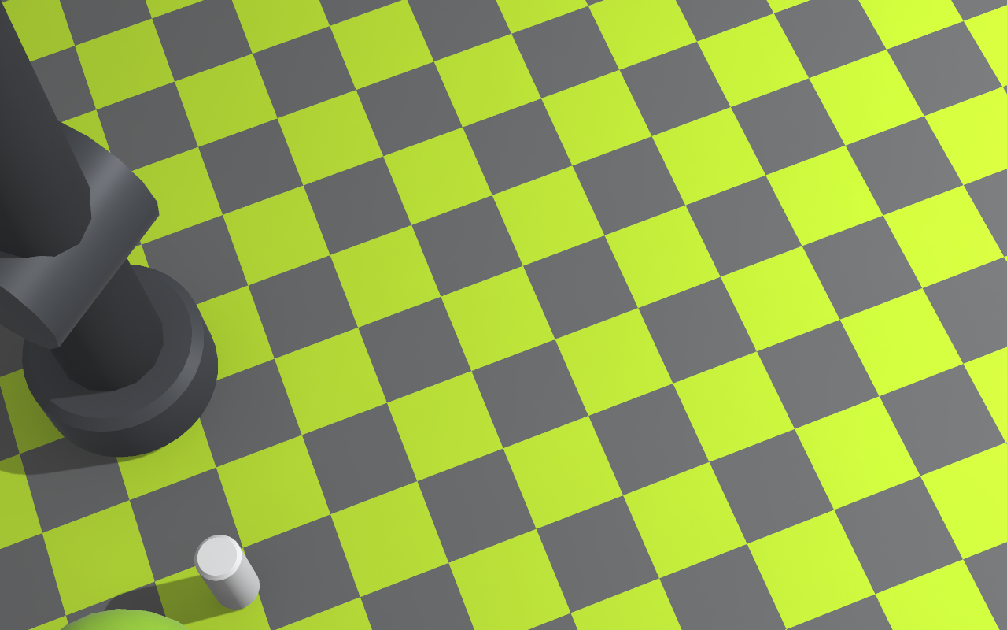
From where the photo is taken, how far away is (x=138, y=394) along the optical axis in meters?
0.767

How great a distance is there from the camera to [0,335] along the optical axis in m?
0.823

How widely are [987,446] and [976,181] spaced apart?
0.119 meters

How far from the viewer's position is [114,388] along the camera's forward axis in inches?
30.20

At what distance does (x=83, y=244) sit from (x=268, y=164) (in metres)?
0.183

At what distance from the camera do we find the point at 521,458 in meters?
0.781

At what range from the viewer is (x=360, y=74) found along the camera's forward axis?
0.866 m

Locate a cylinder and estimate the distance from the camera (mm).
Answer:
(226, 572), 728 mm

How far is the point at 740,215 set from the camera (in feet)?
2.693

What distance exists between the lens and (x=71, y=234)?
2.187 feet

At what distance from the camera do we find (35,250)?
0.662 metres

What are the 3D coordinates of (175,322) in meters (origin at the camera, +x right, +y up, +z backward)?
(-0.131, -0.003, -0.780)

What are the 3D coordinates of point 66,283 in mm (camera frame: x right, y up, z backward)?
(-150, 11, -673)

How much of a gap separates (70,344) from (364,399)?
0.416ft

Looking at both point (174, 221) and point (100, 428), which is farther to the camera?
point (174, 221)

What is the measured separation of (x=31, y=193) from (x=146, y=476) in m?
0.190

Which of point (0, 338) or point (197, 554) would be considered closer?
point (197, 554)

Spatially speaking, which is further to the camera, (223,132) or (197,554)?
(223,132)
